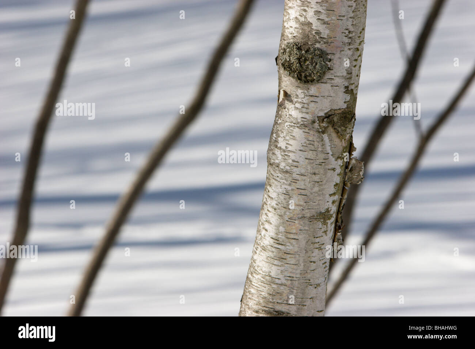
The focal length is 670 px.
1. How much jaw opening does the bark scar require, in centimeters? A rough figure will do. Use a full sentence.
The breadth of the bark scar is about 2 cm.
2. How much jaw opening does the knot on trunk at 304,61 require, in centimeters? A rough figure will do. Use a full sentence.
The breadth of the knot on trunk at 304,61 is about 5 cm.
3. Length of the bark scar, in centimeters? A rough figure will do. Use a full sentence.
Tip to tip, the bark scar measures about 15 cm.
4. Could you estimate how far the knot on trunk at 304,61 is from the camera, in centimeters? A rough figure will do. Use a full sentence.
The camera is separated from the knot on trunk at 304,61 by 72 cm.
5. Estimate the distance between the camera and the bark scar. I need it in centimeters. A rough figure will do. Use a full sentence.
From where the picture was taken, the bark scar is about 77 cm away.
